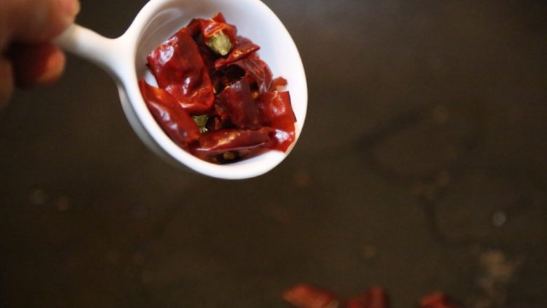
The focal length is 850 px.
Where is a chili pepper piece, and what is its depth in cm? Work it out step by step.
Location: (183, 72)
Opposite edges: (166, 41), (204, 112)
Apparent span = √((204 - 166)² + (112 - 41)²) = 81 px
Physical span ≈ 2.0 cm
Depth = focal length · physical span / apparent span = 850 · 2.0 / 81 = 21.0 cm
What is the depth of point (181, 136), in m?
0.203
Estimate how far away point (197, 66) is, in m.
0.211
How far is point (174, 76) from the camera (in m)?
0.211
